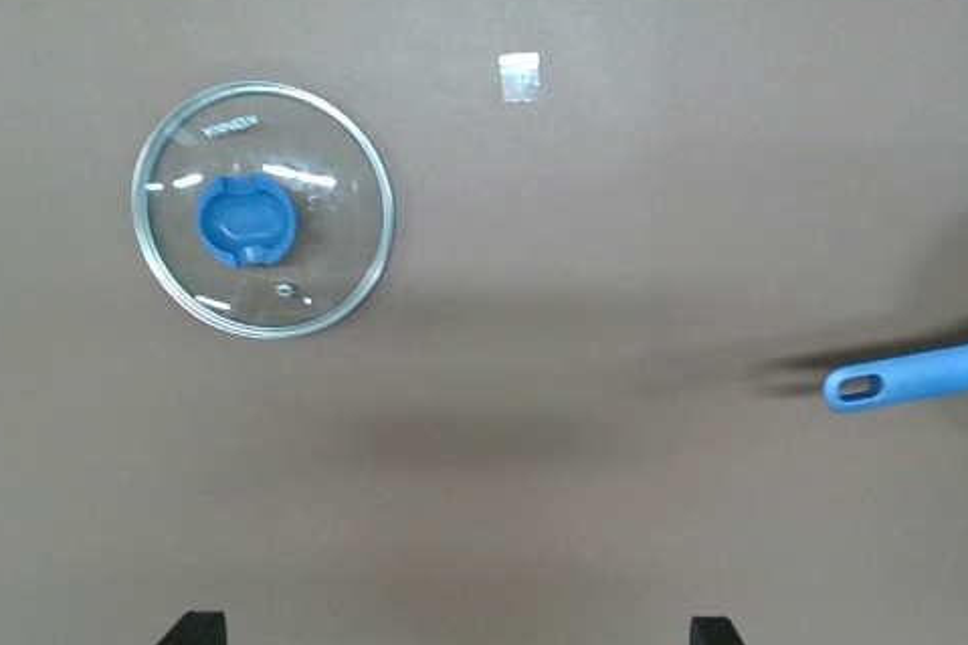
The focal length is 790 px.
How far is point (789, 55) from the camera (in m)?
0.516
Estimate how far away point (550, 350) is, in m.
0.554
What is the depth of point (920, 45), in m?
0.518
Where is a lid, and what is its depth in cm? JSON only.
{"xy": [259, 189], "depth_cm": 47.3}
